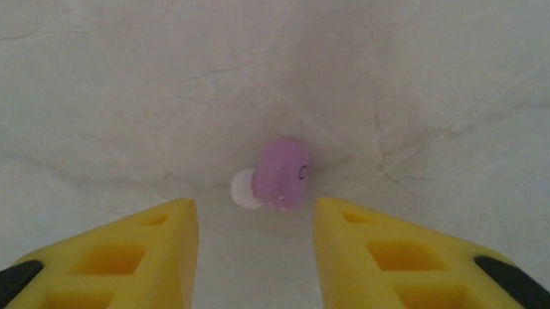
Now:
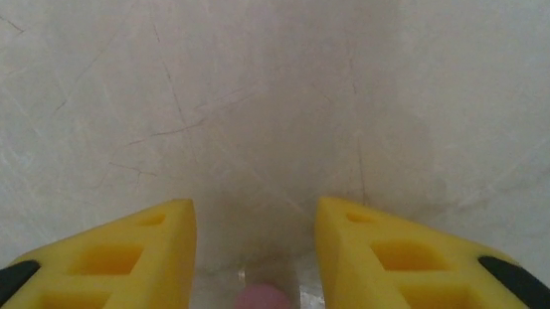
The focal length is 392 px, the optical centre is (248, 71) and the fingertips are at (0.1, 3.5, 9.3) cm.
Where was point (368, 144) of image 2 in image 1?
[380, 82]
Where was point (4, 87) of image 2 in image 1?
[90, 32]
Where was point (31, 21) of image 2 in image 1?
out of view
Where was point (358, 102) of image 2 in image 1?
[372, 50]
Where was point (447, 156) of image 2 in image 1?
[442, 92]
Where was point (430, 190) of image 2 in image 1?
[428, 119]
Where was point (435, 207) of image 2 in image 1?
[432, 132]
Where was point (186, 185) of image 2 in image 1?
[235, 113]
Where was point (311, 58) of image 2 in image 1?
[337, 14]
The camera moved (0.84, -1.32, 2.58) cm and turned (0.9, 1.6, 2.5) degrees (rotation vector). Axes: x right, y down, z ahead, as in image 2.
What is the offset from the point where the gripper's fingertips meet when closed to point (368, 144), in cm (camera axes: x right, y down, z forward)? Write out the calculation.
Same point in image 1: (380, 82)
Lens distortion: small
With the camera's turn undone = (380, 82) rotated by (-0.9, -1.6, -2.5) degrees = (368, 83)
Parallax in y = 83 - 144 = -61 px
Pixels from centre = 83 - 71 = 12 px
Depth = (focal length × move down - pixels from centre × move ahead) / parallax = (392 × (-1.32) - 12 × 2.58) / (-61) = (-517.44 - 30.96) / (-61) = -548.4 / (-61) = 9.0 cm
Right of the camera = (x - centre x) × depth / focal length = (368 - 248) × 9.0 / 392 = 2.8 cm
Down from the camera = (y - centre y) × depth / focal length = (144 - 71) × 9.0 / 392 = 1.7 cm
Offset = (right, down, depth) - fingertips = (2.8, 1.7, 9.0) - (0.1, 3.5, 9.3) = (2.7, -1.8, -0.3) cm
Is that point where the fingertips would close? maybe
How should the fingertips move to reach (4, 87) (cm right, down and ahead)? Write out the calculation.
Same point in image 1: (90, 32)
Lens distortion: small
With the camera's turn undone = (90, 32) rotated by (-0.9, -1.6, -2.5) degrees = (76, 45)
Parallax in x = 76 - 4 = 72 px
Pixels from centre = 76 - 248 = -172 px
Depth = (focal length × move right - pixels from centre × move ahead) / parallax = (392 × 0.84 - (-172) × 2.58) / 72 = (329.28 - (-443.76)) / 72 = 773.04 / 72 = 10.7 cm
Right of the camera = (x - centre x) × depth / focal length = (4 - 248) × 10.7 / 392 = -6.7 cm
Down from the camera = (y - centre y) × depth / focal length = (87 - 71) × 10.7 / 392 = 0.4 cm
Offset = (right, down, depth) - fingertips = (-6.7, 0.4, 10.7) - (0.1, 3.5, 9.3) = (-6.8, -3.1, 1.4) cm
Is that point where the fingertips would close? no
